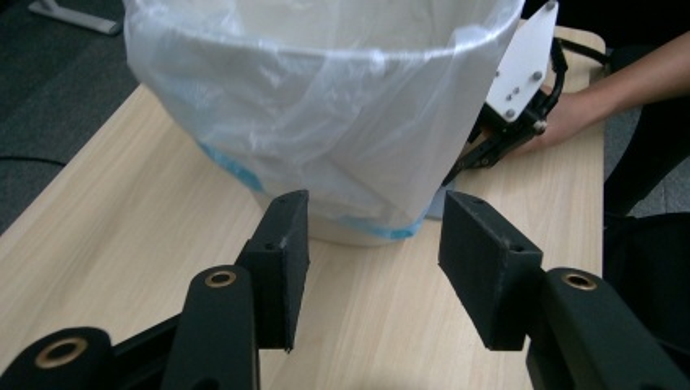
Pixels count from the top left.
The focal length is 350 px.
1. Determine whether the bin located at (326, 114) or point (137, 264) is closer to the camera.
the bin located at (326, 114)
